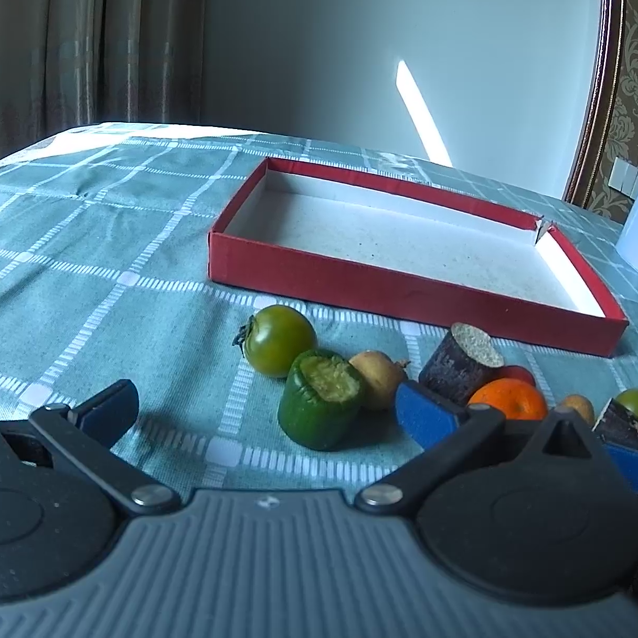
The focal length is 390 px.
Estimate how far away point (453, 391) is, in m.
0.171
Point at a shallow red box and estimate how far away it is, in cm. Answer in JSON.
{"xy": [336, 236], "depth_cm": 31.5}
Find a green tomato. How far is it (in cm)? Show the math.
Position in the image: (274, 336)
Edge pixels: (250, 364), (300, 313)
Span in the image = √((300 - 250)² + (364 - 313)²) = 71 px
True span ≈ 3.3 cm
Depth = focal length · true span / span in the image = 390 · 3.3 / 71 = 18.1 cm
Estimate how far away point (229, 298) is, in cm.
23.7
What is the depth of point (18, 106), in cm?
69.3
